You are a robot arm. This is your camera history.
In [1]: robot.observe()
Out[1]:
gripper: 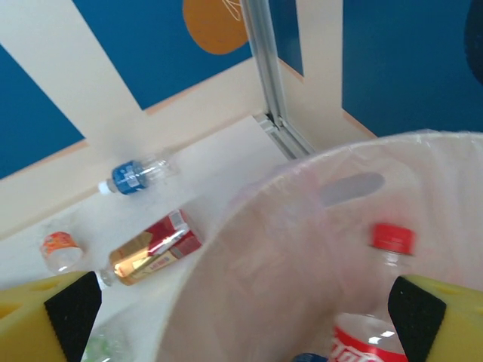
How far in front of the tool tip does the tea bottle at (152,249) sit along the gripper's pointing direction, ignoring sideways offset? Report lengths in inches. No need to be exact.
11 inches

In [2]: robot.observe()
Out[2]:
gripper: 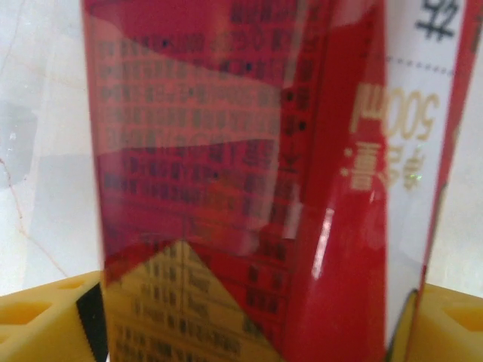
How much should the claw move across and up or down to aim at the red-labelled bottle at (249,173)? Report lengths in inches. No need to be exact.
0 inches to the right; 2 inches up

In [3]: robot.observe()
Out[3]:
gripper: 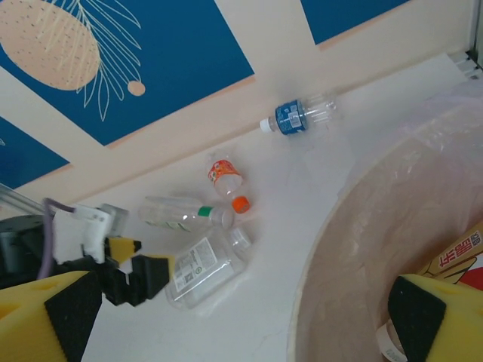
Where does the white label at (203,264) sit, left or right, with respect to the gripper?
left

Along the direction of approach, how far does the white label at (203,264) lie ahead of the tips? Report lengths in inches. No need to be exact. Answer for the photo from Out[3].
12 inches

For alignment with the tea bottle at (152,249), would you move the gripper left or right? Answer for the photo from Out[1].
left

